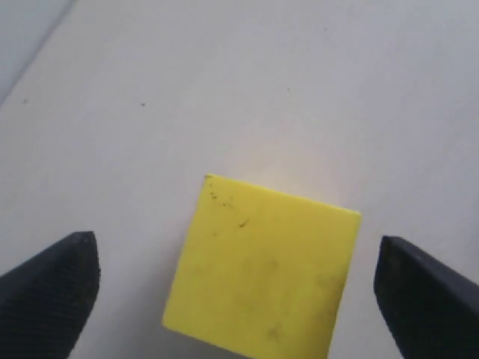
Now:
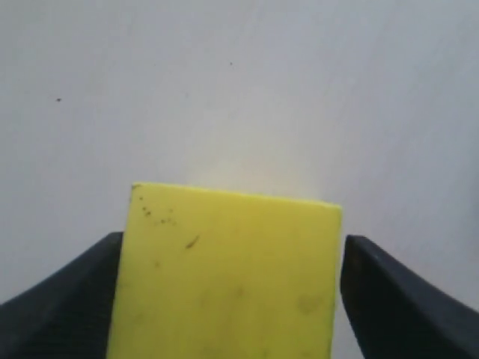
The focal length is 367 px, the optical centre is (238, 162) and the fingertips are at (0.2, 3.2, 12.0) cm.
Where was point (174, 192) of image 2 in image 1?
[237, 185]
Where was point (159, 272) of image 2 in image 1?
[216, 240]
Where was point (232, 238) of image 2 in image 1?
[276, 225]
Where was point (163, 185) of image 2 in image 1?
[227, 179]
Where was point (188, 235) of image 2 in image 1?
[242, 218]
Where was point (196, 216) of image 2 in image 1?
[251, 205]
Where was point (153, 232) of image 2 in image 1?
[215, 211]
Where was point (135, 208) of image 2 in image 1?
[205, 192]
